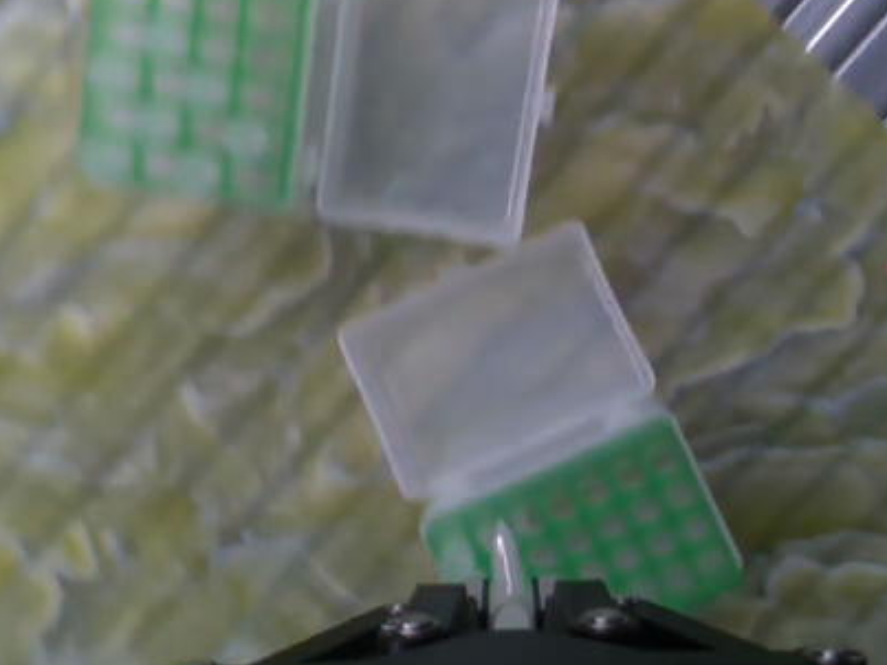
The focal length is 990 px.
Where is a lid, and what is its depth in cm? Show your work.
Position in the image: (494, 362)
Edges: (376, 424), (622, 317)
Size in pixels = √((622 - 376)² + (424 - 317)²) = 268 px
Physical size ≈ 15.0 cm
Depth = focal length · physical size / size in pixels = 990 · 15.0 / 268 = 55.4 cm
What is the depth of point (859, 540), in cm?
59.7
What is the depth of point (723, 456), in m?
0.584
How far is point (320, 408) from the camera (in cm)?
57.0
